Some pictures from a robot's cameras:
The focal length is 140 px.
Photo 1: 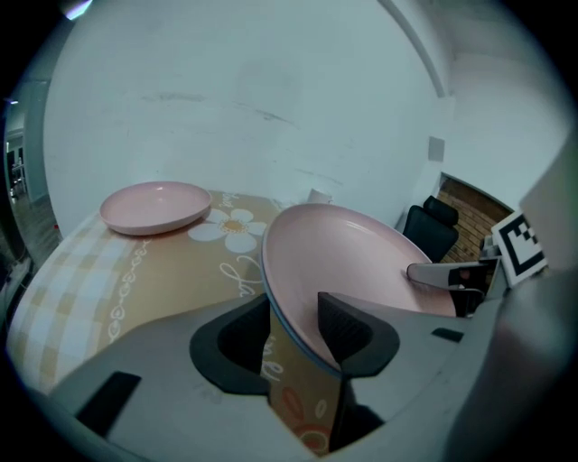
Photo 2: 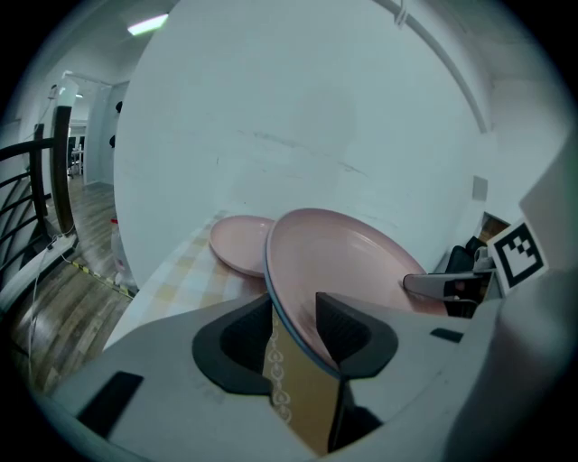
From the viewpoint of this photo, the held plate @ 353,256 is 7.6 inches away.
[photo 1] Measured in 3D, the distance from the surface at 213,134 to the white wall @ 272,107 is 8.2 inches.
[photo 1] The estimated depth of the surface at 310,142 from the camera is 18.5 inches.
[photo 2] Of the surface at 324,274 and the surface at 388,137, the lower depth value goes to the surface at 324,274.
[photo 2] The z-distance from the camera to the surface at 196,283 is 7.3 inches.
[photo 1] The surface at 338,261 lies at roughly 6.1 inches from the camera.
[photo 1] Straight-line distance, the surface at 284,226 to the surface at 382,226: 6.2 inches.
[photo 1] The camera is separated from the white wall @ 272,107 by 14.0 inches.
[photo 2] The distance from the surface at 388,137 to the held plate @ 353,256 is 22.2 inches.
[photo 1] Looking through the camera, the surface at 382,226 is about 7.6 inches away.
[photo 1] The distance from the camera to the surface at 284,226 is 5.8 inches.
